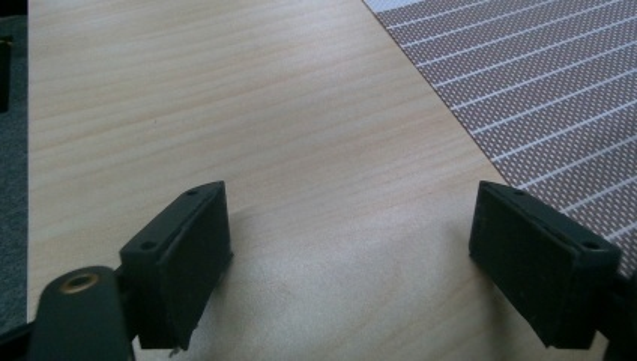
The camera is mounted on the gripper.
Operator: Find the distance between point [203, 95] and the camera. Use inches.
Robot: 5 in
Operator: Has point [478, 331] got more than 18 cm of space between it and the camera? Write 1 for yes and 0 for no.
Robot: 0
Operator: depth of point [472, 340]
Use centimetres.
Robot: 9 cm
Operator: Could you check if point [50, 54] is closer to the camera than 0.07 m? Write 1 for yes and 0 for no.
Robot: 0
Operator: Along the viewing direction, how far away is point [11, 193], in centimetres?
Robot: 81 cm
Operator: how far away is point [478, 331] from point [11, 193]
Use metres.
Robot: 1.08 m
